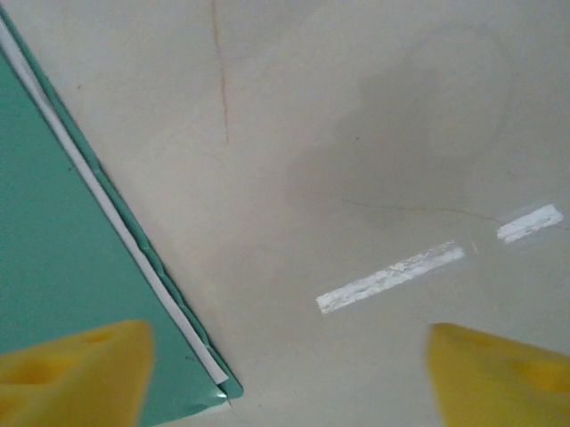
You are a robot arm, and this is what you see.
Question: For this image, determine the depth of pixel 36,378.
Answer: 7.2 centimeters

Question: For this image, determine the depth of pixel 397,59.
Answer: 13.1 centimeters

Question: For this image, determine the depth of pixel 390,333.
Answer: 16.6 centimeters

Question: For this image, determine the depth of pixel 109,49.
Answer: 16.2 centimeters

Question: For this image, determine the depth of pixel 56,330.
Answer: 23.2 centimeters

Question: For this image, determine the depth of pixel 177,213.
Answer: 17.9 centimeters

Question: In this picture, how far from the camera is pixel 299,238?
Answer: 16.5 centimeters

